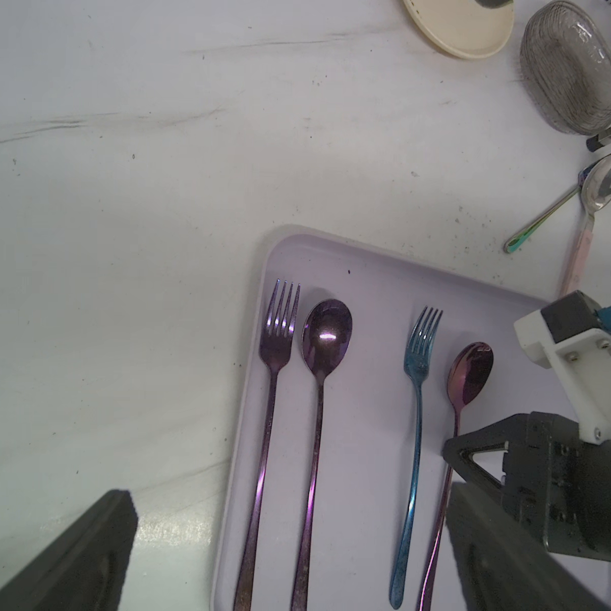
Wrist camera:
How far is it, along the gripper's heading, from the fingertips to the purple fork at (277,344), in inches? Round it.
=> 6 inches
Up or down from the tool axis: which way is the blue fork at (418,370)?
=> Down
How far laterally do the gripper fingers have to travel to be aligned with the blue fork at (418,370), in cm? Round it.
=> 13 centimeters to the right
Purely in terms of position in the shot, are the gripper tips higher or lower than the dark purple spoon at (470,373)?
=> Lower
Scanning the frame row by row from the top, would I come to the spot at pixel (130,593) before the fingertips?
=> No
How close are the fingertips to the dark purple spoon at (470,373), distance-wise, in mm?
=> 249 millimeters
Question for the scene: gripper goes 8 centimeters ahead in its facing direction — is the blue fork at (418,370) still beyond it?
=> Yes
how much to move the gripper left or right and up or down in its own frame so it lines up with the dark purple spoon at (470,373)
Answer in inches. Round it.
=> 7 inches to the right; 3 inches down
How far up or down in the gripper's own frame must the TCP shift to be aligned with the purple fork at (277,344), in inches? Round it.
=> 2 inches down
